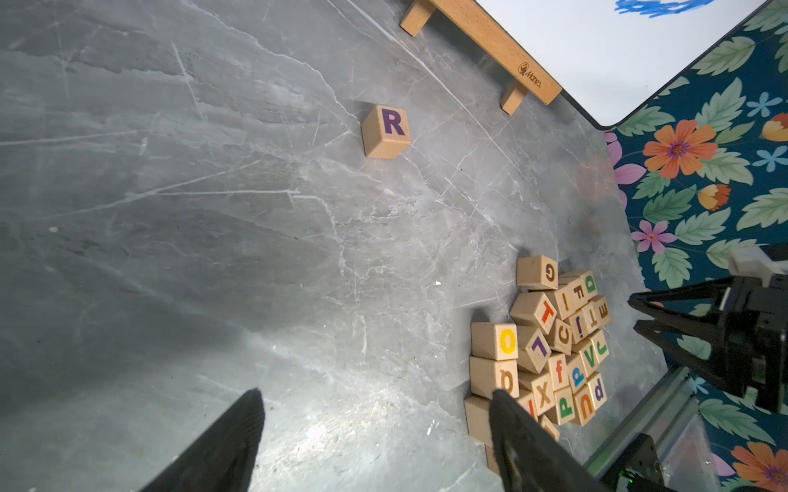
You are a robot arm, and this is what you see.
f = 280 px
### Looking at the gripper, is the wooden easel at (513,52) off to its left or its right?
right

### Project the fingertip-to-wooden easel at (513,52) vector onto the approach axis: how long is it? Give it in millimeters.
283

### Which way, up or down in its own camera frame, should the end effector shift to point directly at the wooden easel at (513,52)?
up

